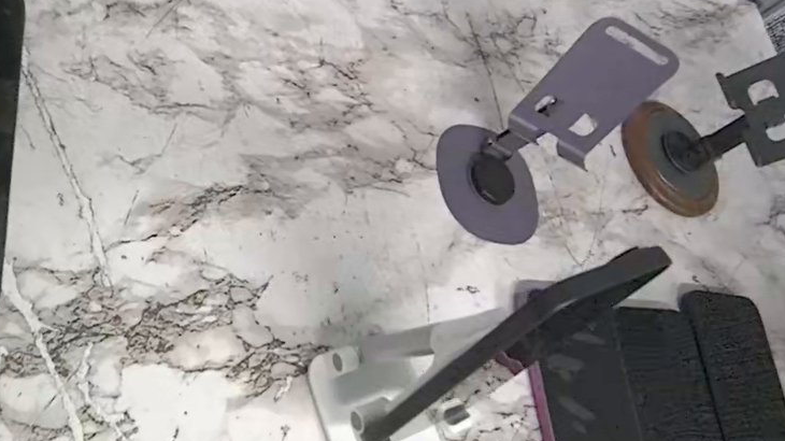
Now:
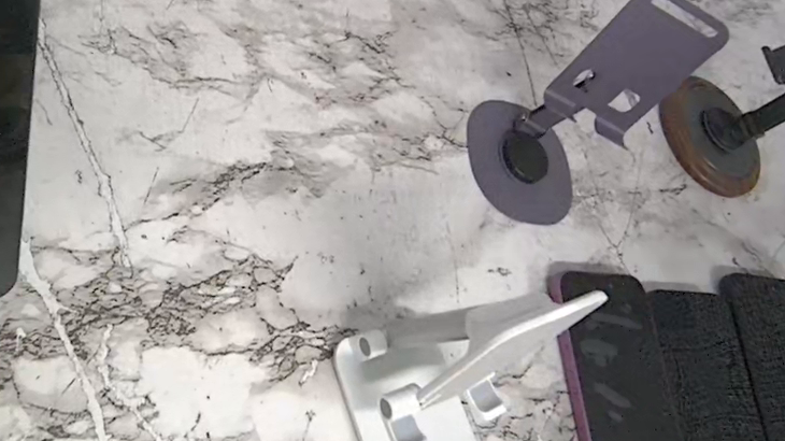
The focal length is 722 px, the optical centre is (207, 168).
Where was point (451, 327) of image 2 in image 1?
[418, 342]
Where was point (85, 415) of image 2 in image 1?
[65, 431]
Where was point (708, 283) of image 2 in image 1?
[670, 300]
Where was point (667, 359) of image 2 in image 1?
[630, 374]
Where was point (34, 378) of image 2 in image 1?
[16, 395]
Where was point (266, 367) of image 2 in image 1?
[242, 383]
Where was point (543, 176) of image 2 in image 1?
[510, 198]
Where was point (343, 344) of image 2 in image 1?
[317, 361]
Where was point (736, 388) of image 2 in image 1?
[696, 402]
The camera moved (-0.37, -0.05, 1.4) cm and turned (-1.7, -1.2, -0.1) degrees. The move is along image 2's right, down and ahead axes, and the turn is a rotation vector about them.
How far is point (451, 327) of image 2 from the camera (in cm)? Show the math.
In image 1: (418, 342)
Lens distortion: small, but non-square pixels can throw off triangulation
Estimated depth: about 32.7 cm
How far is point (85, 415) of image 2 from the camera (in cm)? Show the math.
In image 1: (65, 431)
Lens distortion: small, but non-square pixels can throw off triangulation
Estimated depth: about 32.5 cm
